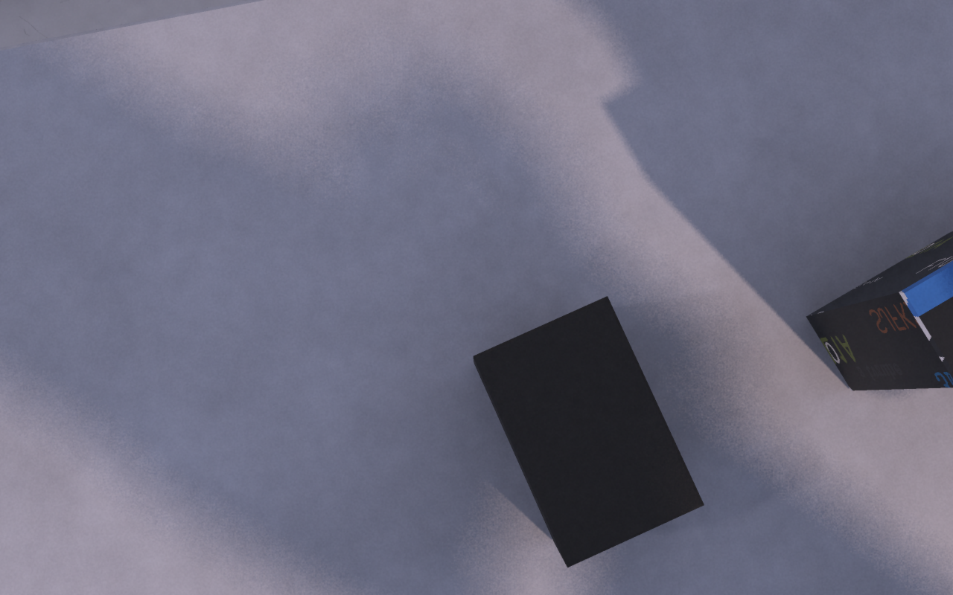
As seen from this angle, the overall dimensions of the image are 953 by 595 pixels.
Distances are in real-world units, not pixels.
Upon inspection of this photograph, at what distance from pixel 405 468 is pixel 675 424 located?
8.8 centimetres

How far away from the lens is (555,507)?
0.274m

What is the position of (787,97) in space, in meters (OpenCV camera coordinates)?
(0.104, -0.067, 0.339)

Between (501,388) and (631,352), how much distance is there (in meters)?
0.037

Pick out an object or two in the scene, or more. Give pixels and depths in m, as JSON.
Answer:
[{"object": "box", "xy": [587, 431], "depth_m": 0.276}]

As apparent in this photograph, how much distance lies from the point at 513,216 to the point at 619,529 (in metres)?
0.112

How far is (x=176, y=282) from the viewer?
33.3 cm

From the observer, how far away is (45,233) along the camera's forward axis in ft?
1.098

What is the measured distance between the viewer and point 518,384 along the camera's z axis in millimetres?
278

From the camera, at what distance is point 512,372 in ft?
0.912

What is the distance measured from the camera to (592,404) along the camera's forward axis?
27.7cm

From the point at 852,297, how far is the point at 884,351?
2.8 centimetres

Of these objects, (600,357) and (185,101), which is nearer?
(600,357)

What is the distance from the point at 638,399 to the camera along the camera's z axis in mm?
277

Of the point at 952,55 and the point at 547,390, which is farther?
the point at 952,55

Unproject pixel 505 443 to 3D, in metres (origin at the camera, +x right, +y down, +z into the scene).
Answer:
(0.009, 0.047, 0.327)

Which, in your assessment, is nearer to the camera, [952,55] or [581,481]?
[581,481]

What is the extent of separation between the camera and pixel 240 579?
0.323 metres
